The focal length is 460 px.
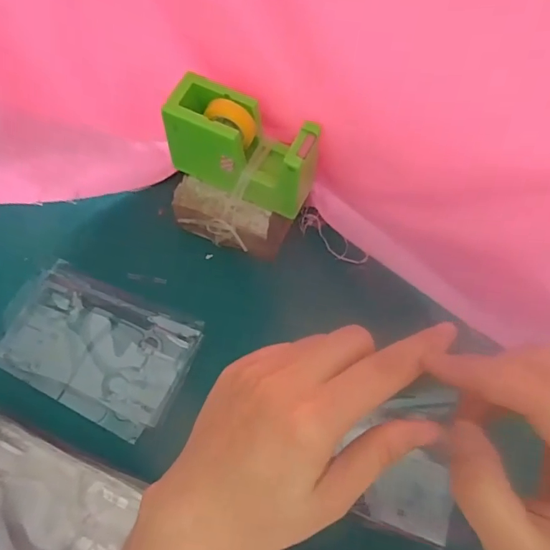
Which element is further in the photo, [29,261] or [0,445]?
[29,261]

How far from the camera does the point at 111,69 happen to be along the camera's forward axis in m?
0.46

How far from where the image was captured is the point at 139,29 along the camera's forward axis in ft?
1.44

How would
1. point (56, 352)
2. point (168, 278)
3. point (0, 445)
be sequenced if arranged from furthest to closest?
1. point (168, 278)
2. point (56, 352)
3. point (0, 445)

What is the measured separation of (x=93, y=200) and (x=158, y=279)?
0.374 ft

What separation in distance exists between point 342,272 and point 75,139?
0.30 metres

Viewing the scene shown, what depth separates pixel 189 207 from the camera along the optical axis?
449mm

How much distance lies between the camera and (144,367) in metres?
0.42

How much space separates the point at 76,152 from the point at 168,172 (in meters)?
0.09

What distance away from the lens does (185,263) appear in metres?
0.48

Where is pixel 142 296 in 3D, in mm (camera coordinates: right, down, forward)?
(-134, 24, 464)

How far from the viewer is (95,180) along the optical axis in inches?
19.71

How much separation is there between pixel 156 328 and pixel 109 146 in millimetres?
207

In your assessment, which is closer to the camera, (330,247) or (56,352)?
(56,352)

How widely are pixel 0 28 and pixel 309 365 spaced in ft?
1.46

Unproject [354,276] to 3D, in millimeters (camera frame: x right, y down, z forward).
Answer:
(84, 3, 490)

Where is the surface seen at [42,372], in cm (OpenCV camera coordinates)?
(-21.4, 9.0, 41.4)

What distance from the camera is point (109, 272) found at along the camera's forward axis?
1.531ft

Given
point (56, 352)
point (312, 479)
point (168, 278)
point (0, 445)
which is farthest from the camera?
point (168, 278)

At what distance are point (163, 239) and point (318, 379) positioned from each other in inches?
13.65

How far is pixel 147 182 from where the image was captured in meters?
0.51

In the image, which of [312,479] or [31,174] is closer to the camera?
[312,479]

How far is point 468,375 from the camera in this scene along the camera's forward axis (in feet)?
0.56
